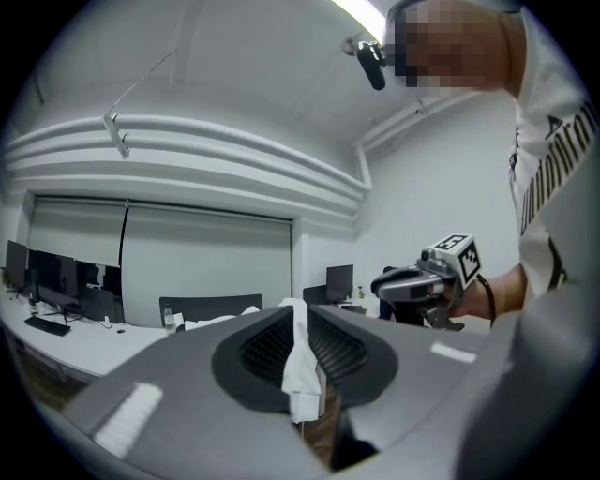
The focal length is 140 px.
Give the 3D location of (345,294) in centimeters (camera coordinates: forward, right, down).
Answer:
(157.3, 52.7, 66.8)

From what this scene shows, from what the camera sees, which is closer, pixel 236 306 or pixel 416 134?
pixel 236 306

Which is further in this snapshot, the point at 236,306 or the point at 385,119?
the point at 385,119

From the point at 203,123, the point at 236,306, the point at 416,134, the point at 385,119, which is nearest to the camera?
the point at 203,123

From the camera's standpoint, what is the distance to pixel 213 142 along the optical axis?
3.509ft

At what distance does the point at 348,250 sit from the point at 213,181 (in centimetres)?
183.3

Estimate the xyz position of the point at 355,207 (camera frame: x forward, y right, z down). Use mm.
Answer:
(2003, 814, -463)

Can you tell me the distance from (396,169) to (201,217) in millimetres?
2375

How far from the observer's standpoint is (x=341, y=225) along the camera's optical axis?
1944mm

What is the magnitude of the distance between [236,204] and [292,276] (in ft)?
3.22

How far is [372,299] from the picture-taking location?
1.60 meters

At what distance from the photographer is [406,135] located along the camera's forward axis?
1.41 m

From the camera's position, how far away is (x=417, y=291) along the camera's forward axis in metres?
0.17

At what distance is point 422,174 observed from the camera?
4.262ft

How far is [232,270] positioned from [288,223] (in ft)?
2.68

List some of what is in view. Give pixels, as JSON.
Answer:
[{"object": "garment", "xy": [300, 375]}]

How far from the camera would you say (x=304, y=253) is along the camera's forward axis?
59.63 inches

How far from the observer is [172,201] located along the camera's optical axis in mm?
973
